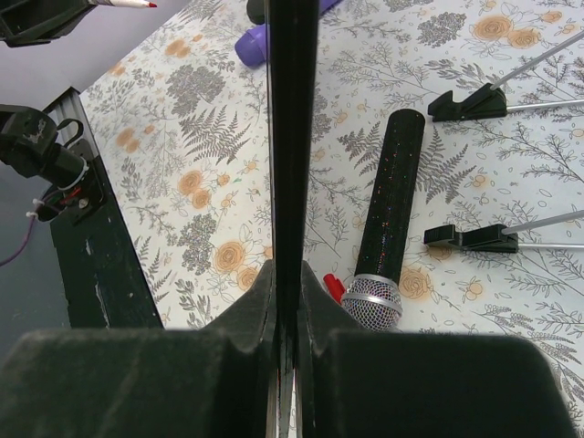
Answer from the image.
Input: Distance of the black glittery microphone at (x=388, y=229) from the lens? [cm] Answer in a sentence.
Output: Relative to the camera, the black glittery microphone at (x=388, y=229) sits at a depth of 31.4 centimeters.
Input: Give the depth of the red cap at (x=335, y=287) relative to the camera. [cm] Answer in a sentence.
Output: The camera is separated from the red cap at (x=335, y=287) by 34.3 centimeters.
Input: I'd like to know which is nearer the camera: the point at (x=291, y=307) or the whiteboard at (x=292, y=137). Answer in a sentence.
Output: The nearer to the camera, of the point at (x=291, y=307) and the whiteboard at (x=292, y=137), is the whiteboard at (x=292, y=137).
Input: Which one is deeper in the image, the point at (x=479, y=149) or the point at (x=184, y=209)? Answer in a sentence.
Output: Between the point at (x=479, y=149) and the point at (x=184, y=209), the one that lies farther from the camera is the point at (x=184, y=209).
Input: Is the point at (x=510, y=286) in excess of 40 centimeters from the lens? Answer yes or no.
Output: No.
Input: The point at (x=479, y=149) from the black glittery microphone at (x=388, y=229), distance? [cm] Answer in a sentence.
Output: In the real scene, the point at (x=479, y=149) and the black glittery microphone at (x=388, y=229) are separated by 13.7 centimeters, point to point.
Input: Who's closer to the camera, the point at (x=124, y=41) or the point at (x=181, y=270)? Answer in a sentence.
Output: When the point at (x=124, y=41) and the point at (x=181, y=270) are compared by distance to the camera, the closer is the point at (x=181, y=270).
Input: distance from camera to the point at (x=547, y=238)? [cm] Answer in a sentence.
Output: Along the camera's viewing axis, the point at (x=547, y=238) is 29.7 centimeters out.
